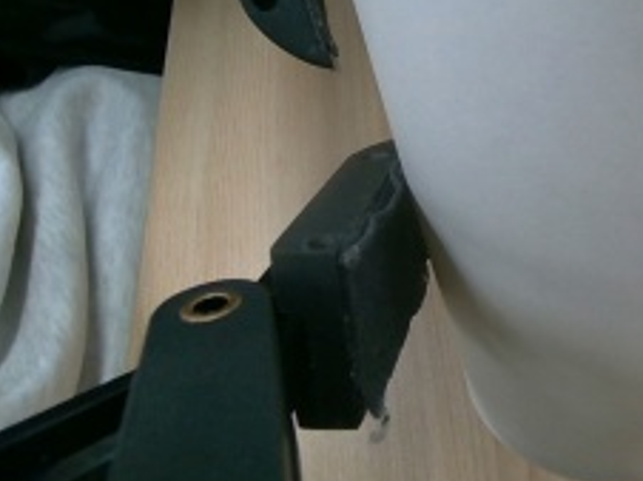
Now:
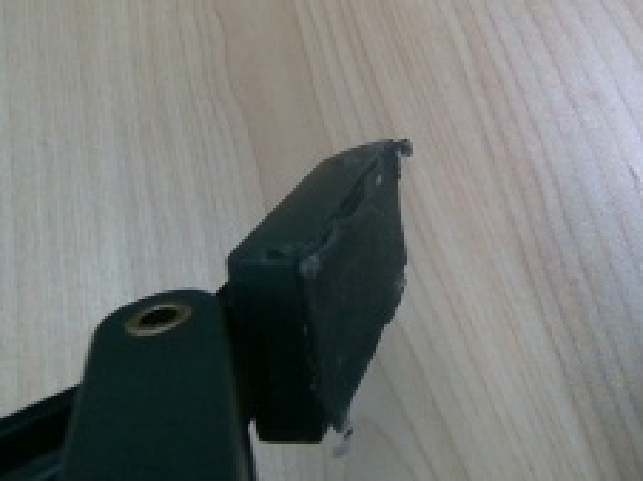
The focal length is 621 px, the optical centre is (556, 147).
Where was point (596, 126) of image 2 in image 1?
out of view
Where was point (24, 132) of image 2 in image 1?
hidden
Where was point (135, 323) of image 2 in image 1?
on the gripper
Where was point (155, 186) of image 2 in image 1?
hidden
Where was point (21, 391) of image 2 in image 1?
out of view
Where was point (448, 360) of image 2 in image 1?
out of view
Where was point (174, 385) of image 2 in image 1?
on the gripper
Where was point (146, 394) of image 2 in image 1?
on the gripper
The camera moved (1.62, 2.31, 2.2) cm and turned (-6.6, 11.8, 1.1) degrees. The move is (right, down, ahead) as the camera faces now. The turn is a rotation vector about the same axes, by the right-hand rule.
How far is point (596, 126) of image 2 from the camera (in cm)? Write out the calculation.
Same point in image 1: out of view, so can't triangulate
Depth by eye ~ 16.6 cm
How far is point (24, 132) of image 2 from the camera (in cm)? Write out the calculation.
Same point in image 1: hidden, so can't triangulate
Depth by eye ~ 16.7 cm
